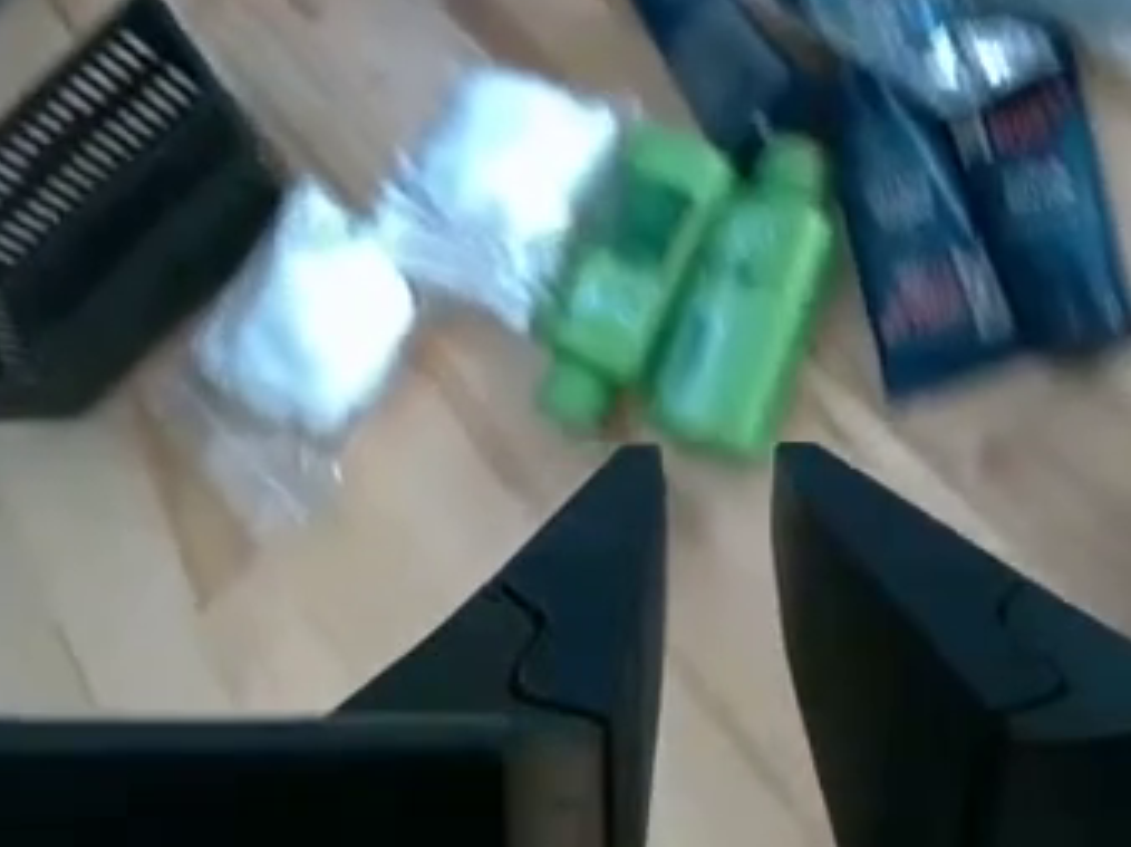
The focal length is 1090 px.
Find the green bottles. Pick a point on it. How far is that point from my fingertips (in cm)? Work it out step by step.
Where the fingertips would meet: pixel (735, 482), depth ≈ 10.9 cm
Green bottles: pixel (701, 302), depth ≈ 33.2 cm
Ahead = object depth - fingertip depth = 33.2 - 10.9 = 22.3 cm
Right of the fingertips ≈ 1.1 cm
Down from the fingertips ≈ -1.7 cm
Straight-line distance = √(ahead² + right² + down²) = √(22.3² + 1.1² + (-1.7)²) = 22.4 cm
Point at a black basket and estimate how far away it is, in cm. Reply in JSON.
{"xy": [75, 212], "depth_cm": 46.7}
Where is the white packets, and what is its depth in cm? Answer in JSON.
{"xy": [389, 266], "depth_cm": 38.7}
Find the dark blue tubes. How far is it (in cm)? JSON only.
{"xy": [988, 209], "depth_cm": 31.3}
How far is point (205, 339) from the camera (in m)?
0.418
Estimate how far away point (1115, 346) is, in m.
0.288
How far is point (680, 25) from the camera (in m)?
0.366
